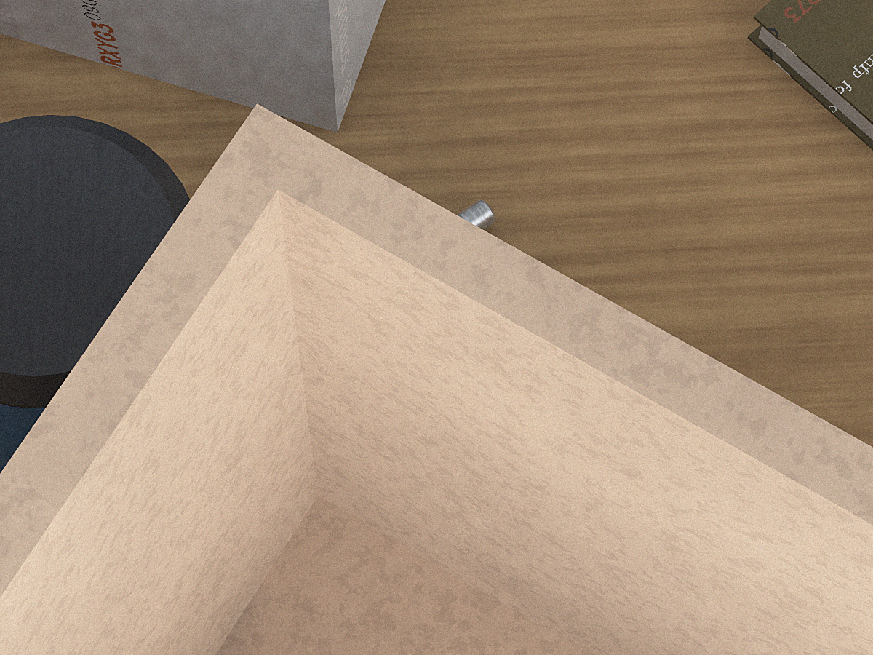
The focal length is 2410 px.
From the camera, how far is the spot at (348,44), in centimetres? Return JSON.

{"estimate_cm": 53.6}

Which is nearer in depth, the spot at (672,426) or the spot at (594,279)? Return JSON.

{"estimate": "spot at (672,426)"}

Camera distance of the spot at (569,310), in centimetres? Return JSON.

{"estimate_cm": 36.2}

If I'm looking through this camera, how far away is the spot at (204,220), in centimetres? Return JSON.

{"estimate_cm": 36.7}

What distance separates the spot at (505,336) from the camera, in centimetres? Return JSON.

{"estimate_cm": 36.9}

